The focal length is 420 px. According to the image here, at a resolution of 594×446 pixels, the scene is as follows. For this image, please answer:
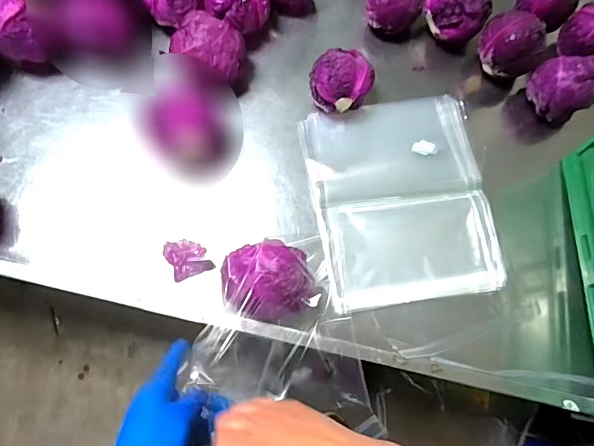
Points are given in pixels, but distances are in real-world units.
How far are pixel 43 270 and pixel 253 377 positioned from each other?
0.36m

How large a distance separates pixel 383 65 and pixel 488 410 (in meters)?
1.11

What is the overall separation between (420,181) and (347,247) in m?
0.17

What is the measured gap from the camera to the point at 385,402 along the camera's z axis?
4.283 feet

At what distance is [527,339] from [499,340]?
8.3cm

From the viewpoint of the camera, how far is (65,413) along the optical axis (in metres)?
1.25

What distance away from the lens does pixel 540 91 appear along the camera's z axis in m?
0.69

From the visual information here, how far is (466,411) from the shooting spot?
1297mm

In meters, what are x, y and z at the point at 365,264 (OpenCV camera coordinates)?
(0.108, 0.066, 0.654)

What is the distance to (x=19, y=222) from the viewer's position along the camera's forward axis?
0.65m

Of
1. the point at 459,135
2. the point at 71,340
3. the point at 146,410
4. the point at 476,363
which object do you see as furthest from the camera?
the point at 71,340

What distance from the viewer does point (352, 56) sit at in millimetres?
660

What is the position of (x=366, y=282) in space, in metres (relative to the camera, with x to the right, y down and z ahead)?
(0.107, 0.091, 0.644)

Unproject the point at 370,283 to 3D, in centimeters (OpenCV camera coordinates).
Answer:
(11.3, 9.3, 64.3)

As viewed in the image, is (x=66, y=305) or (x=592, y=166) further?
(x=66, y=305)

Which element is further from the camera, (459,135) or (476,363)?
(476,363)

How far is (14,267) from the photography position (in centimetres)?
61.2

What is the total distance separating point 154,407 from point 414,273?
425 millimetres

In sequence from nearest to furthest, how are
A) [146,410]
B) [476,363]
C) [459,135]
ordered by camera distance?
[146,410]
[459,135]
[476,363]

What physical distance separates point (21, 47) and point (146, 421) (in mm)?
621

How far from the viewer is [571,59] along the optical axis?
0.66 m

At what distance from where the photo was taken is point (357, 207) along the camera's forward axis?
2.203ft
